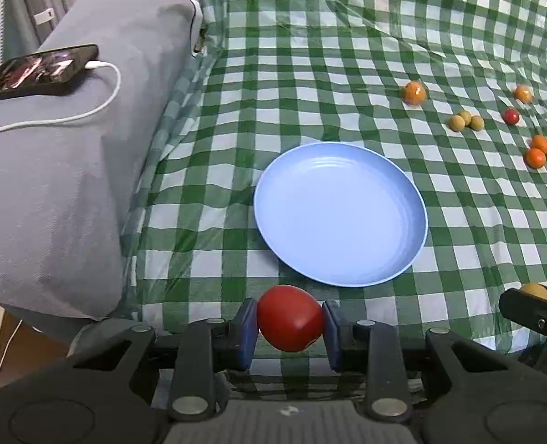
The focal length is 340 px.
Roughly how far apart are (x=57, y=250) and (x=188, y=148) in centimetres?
23.8

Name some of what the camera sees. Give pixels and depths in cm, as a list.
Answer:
- empty blue plate [340, 213]: 37.8 cm
- phone [38, 72]: 26.5 cm
- grey cushion [51, 176]: 23.5 cm
- red tomato [291, 324]: 12.9 cm

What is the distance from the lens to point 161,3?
0.406 m

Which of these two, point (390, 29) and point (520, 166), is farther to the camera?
point (390, 29)

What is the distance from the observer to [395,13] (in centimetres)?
56.6

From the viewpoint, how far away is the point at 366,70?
54.9 cm

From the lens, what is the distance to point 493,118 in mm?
494

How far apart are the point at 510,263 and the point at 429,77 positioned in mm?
389

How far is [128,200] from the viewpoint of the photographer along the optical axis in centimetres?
34.7

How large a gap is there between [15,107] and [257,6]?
19.09 inches

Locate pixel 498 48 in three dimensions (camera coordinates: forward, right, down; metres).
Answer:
(0.577, 0.515, -0.405)

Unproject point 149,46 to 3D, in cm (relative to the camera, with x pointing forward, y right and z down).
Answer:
(37.9, -16.4, -22.9)

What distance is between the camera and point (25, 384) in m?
0.055

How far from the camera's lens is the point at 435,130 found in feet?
1.549

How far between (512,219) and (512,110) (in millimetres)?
251

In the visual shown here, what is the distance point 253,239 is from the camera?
14.16 inches

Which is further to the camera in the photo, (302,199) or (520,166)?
(520,166)

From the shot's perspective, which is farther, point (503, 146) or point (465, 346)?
point (503, 146)
